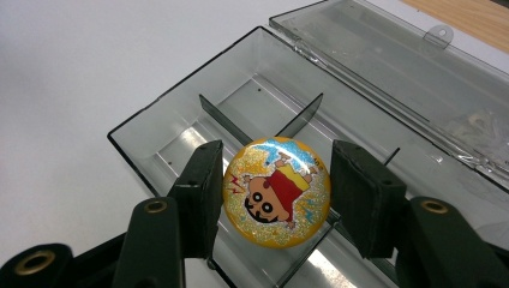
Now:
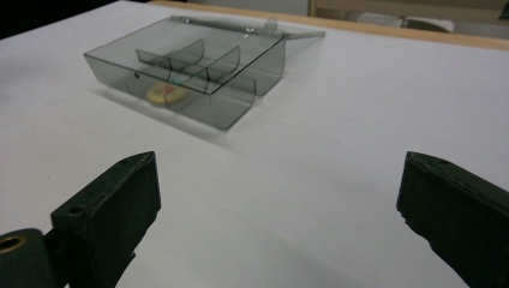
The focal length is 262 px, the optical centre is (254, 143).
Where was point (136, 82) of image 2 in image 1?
hidden
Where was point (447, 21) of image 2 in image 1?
out of view
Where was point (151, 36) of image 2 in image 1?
[229, 65]
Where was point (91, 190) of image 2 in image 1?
on the gripper
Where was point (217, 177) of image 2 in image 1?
out of view
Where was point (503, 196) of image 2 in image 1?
on the gripper
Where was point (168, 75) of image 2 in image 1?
hidden
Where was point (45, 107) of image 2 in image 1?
[49, 186]
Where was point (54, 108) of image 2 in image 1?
[64, 196]
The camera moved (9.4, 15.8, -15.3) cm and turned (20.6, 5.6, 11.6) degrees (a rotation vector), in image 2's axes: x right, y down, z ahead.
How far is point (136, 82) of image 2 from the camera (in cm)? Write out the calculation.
In image 1: hidden, so can't triangulate
Depth ≈ 25.9 cm
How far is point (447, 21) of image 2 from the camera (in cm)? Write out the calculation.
In image 1: out of view, so can't triangulate
Depth ≈ 122.3 cm
